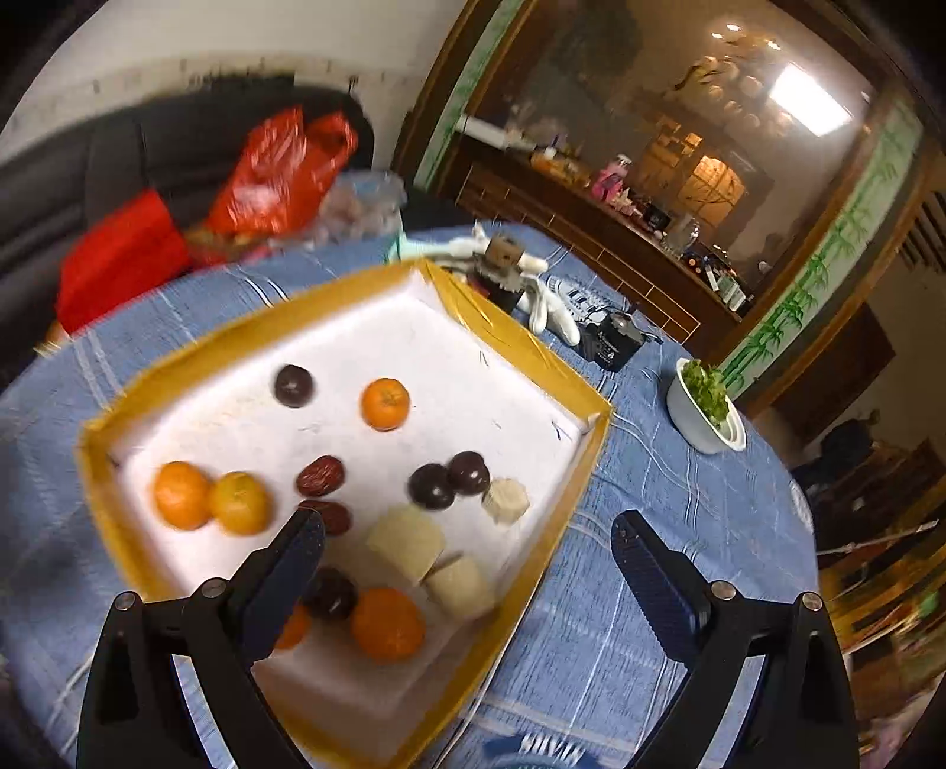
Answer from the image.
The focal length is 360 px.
Question: How wide is the dark round fruit near <428, 487> from the gripper's point of view? Measure in inches. Tell me briefly.
Answer: Roughly 1.0 in.

Question: Which is farther from the spot the photo was taken from, the dark round fruit near <428, 487> or the orange near <178, 490>? Tell me briefly.
Answer: Probably the dark round fruit.

Question: Which has more distance from the camera: the yellow-rimmed tray near <488, 388> or the small dark fruit near <467, 474>? Tell me briefly.
Answer: The more distant is the yellow-rimmed tray.

Question: How far off is the small dark fruit near <467, 474> from the yellow-rimmed tray near <488, 388>? Measure in inches. Tell me briefly.
Answer: Approximately 4.0 in.

